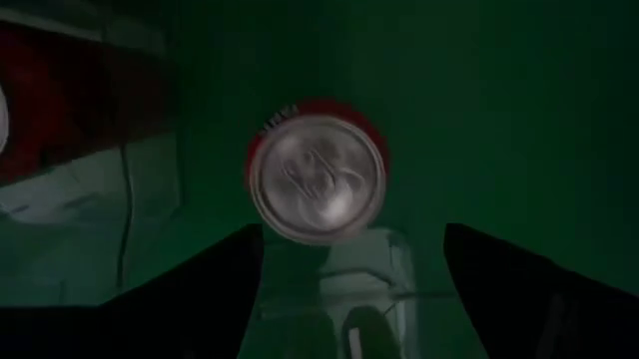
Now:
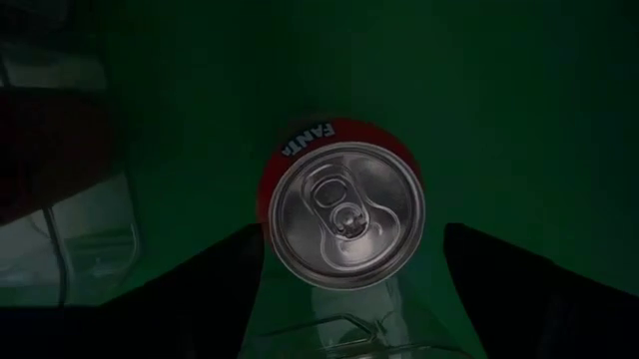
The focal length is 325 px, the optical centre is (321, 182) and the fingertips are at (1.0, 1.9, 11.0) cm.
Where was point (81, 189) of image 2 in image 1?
[147, 136]
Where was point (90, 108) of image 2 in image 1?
[158, 67]
